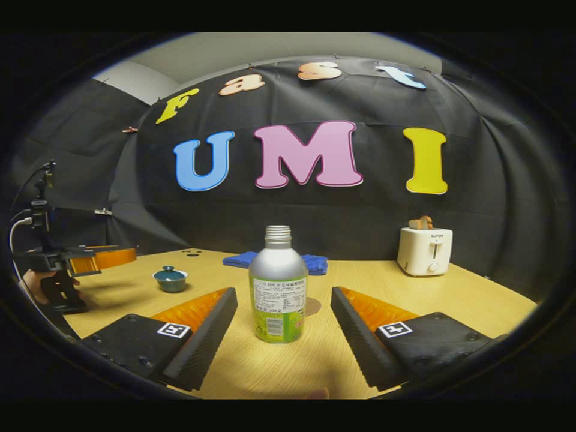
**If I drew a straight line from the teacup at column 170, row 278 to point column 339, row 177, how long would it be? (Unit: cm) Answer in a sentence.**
It's about 60.4 cm.

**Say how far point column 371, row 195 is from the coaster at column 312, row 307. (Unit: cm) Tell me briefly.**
46.9 cm

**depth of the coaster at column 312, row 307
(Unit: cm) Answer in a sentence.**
It's 29.3 cm away.

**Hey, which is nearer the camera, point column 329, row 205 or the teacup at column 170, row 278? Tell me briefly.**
Should be the teacup at column 170, row 278.

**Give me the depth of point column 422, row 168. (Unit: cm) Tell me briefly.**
Roughly 50.1 cm from the viewpoint.

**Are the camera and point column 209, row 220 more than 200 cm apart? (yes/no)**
No

